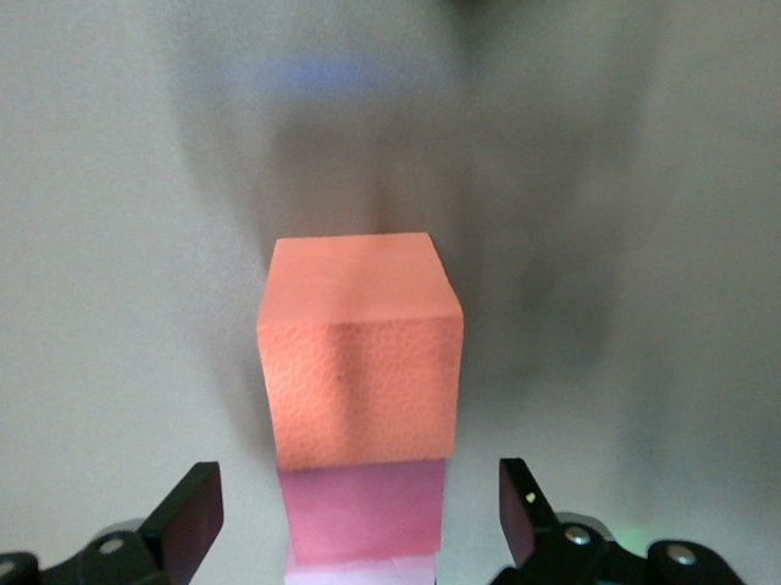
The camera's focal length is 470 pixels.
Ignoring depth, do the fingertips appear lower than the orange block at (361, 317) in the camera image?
yes
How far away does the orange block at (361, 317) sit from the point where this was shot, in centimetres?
12.9
